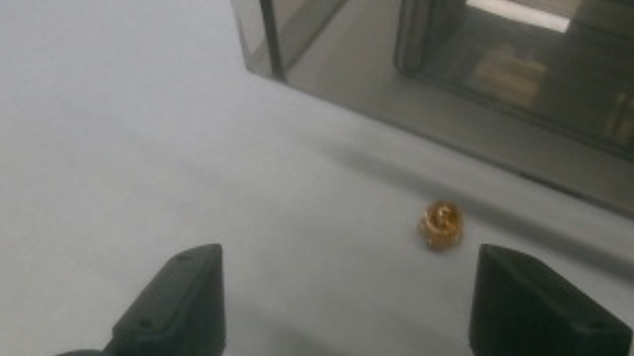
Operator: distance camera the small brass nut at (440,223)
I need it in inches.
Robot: Around 5 in.
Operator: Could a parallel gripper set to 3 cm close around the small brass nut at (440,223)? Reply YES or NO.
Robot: YES
